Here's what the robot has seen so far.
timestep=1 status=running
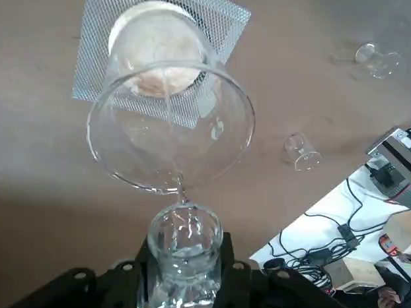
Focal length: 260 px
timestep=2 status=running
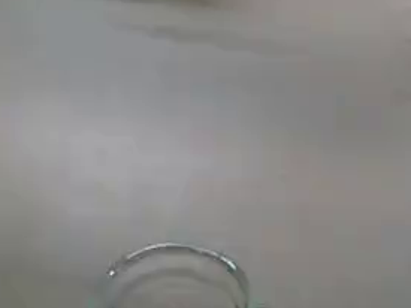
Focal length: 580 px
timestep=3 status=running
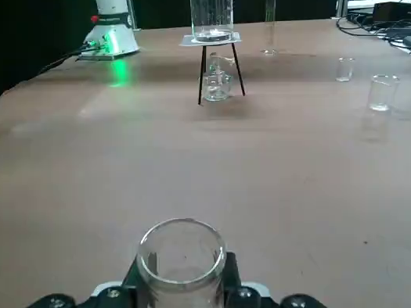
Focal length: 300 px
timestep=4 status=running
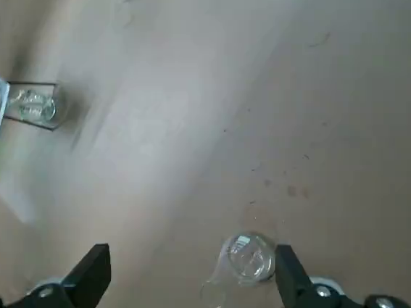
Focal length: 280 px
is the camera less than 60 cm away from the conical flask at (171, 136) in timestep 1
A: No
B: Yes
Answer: B: Yes
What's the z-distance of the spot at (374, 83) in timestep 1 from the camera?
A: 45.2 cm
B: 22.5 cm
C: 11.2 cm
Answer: A: 45.2 cm
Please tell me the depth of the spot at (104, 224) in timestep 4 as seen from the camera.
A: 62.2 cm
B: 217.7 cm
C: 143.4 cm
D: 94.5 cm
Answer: A: 62.2 cm
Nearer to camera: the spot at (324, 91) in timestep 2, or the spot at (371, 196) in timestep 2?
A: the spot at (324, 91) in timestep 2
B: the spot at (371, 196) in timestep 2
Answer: B: the spot at (371, 196) in timestep 2
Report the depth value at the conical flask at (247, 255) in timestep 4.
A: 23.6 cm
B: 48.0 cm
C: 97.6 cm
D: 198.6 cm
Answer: B: 48.0 cm
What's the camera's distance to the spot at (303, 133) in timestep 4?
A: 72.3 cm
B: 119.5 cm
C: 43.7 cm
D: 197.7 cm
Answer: C: 43.7 cm
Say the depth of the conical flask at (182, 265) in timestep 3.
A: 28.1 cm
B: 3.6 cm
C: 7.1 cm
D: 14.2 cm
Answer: D: 14.2 cm
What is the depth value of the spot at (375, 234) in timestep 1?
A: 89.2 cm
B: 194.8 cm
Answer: A: 89.2 cm
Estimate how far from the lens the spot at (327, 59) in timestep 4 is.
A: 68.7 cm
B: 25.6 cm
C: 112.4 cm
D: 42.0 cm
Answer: D: 42.0 cm
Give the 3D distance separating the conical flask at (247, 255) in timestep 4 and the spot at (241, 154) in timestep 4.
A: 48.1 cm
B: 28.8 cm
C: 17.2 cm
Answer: C: 17.2 cm
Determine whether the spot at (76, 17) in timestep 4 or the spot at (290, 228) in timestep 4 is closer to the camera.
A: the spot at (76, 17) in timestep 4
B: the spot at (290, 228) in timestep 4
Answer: B: the spot at (290, 228) in timestep 4
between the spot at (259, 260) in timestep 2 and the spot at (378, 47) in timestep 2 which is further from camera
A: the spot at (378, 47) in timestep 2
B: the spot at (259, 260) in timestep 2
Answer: A: the spot at (378, 47) in timestep 2
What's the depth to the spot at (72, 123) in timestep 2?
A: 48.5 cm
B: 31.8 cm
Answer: A: 48.5 cm
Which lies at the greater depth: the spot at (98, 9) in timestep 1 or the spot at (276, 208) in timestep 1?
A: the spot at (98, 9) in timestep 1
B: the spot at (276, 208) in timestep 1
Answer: B: the spot at (276, 208) in timestep 1
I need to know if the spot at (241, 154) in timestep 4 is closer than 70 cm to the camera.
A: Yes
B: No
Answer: A: Yes
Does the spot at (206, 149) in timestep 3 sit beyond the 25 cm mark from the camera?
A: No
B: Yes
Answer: B: Yes
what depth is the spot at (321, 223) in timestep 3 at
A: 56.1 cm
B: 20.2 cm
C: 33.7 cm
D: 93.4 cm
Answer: C: 33.7 cm
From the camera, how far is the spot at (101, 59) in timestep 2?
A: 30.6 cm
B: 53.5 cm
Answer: B: 53.5 cm
